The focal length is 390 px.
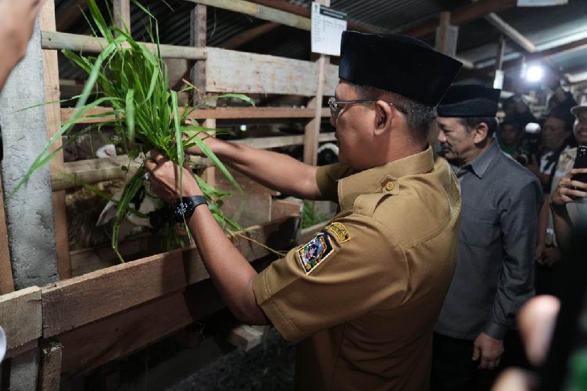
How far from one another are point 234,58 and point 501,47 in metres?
5.82

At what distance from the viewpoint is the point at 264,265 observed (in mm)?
2031

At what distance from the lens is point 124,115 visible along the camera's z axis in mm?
1430

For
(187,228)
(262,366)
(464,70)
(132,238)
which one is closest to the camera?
(187,228)

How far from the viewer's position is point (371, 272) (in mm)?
1135

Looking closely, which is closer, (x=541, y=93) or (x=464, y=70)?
(x=464, y=70)

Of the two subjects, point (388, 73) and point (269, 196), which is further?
point (269, 196)

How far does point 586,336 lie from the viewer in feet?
1.13

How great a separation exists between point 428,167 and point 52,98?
1494 millimetres

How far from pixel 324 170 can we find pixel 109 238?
116cm

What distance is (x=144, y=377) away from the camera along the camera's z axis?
6.69 ft

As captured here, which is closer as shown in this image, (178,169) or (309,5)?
(178,169)

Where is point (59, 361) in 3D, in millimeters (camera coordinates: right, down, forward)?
(-708, 503, 1179)

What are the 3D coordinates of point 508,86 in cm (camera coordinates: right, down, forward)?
(453, -229, 821)

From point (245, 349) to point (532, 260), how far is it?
1.63 m

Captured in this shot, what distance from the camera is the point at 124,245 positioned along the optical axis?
6.73 ft

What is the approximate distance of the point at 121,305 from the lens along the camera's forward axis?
131cm

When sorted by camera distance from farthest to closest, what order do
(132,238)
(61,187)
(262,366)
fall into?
(262,366)
(132,238)
(61,187)

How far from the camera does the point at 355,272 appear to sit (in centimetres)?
114

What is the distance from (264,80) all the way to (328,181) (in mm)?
902

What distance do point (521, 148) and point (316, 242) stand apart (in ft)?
16.0

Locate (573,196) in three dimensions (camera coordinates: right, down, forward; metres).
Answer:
(1.52, 0.00, 2.12)

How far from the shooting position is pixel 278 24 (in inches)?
132
